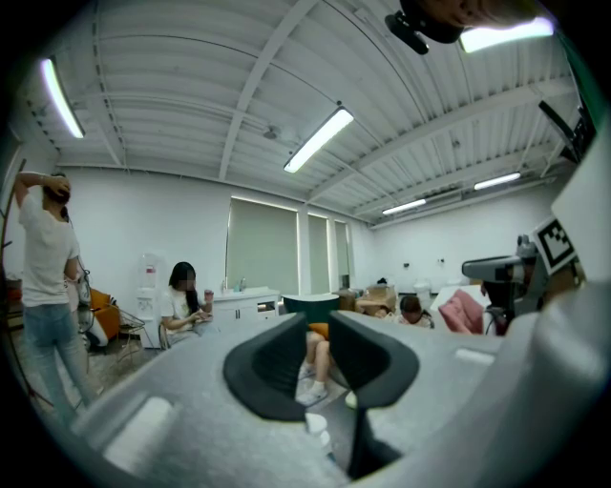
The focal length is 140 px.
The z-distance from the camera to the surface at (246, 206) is 8.6 ft.
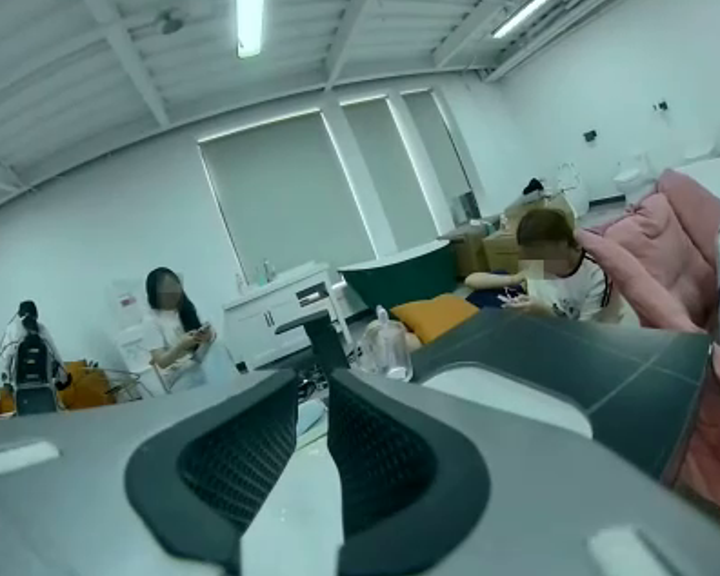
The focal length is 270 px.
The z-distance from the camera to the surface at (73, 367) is 5.9 ft.
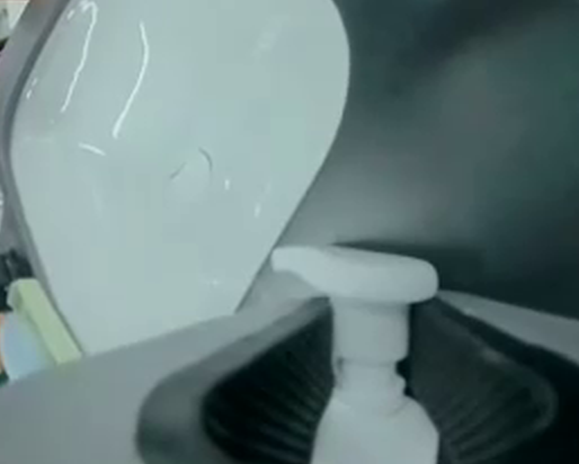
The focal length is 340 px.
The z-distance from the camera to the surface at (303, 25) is 0.5 ft.
